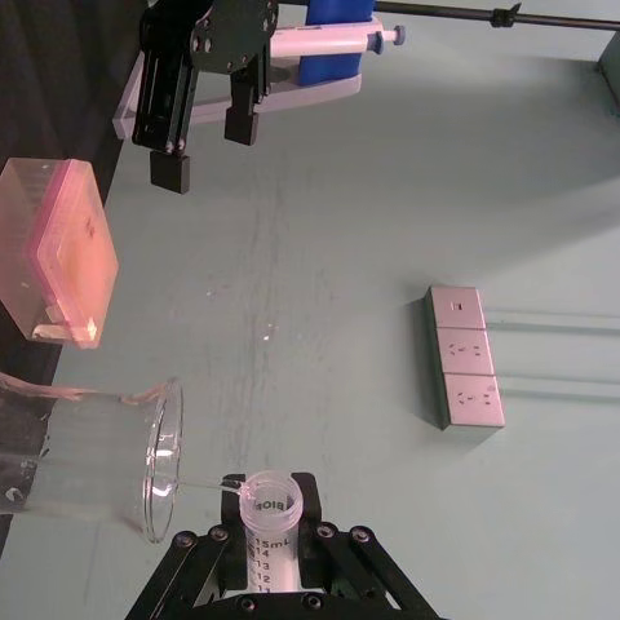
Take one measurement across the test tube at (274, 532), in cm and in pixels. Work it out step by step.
Actual size ≈ 1.4 cm
Opposite edges: (246, 532), (297, 532)
Size in pixels = 297 − 246 = 51 px
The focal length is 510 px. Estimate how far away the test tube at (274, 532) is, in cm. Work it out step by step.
Distance from the camera = focal length × actual size ÷ size in pixels = 510 × 1.4 ÷ 51 = 14.0 cm
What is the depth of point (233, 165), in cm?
108.7
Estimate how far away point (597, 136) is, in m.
1.180
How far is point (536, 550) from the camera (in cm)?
71.0
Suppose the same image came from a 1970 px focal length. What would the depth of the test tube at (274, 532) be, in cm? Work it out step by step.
Distance from the camera = focal length × actual size ÷ size in pixels = 1970 × 1.4 ÷ 51 = 54.1 cm
